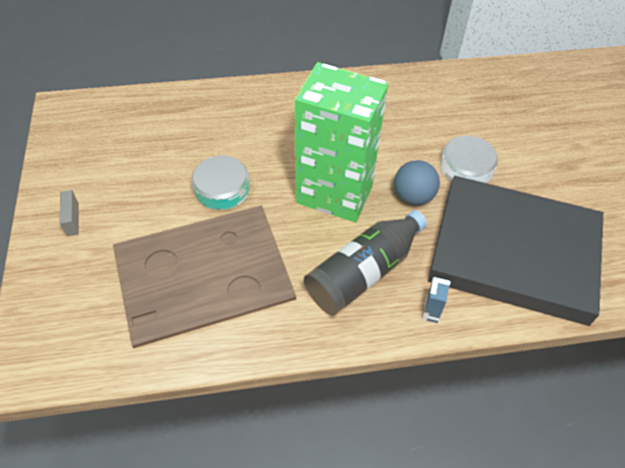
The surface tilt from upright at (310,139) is 0 deg.
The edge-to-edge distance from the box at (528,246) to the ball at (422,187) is 16 mm.
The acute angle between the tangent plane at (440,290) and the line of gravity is 90 deg.
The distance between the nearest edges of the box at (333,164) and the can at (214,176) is 73 mm.
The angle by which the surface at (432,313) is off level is 90 deg.
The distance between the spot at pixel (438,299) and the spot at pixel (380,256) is 93 mm.
